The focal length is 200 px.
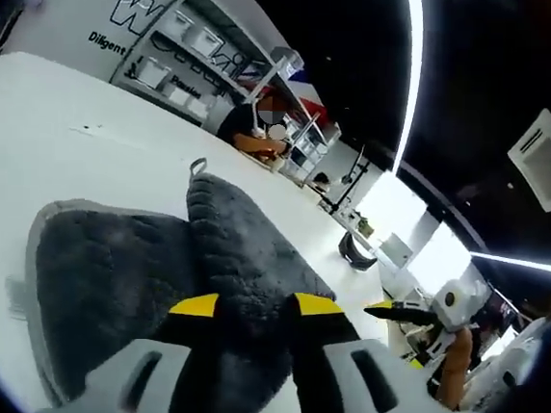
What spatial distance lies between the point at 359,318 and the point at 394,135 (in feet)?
15.78

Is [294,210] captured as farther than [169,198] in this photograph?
Yes

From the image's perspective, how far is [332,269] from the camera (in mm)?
489

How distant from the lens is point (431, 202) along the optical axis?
4.84 meters

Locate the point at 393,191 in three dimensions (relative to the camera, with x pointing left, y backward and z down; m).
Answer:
(-3.515, -5.290, -0.436)

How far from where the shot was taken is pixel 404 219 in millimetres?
5128

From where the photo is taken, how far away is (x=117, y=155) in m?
0.22

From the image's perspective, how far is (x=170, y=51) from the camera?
1591mm

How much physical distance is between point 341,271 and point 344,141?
5905mm

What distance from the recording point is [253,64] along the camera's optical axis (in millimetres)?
2579

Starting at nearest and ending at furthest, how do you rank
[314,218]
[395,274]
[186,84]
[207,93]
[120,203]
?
[120,203] → [314,218] → [186,84] → [207,93] → [395,274]

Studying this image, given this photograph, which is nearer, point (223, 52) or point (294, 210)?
point (294, 210)

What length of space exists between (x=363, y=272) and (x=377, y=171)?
5.66m

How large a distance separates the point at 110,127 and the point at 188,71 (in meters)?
2.40

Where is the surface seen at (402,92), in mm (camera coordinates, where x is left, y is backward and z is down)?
(-2165, -2517, -1874)

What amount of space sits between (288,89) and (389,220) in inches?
179.71

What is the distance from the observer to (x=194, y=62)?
187.2cm

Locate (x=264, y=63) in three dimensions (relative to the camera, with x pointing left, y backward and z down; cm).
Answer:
(12.9, -237.3, -204.7)

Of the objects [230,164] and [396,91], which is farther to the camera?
[396,91]

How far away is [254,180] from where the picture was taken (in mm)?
754

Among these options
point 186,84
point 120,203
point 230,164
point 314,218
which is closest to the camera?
point 120,203

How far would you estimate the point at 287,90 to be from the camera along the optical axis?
2.95 metres

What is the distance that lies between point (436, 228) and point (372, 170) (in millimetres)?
2784
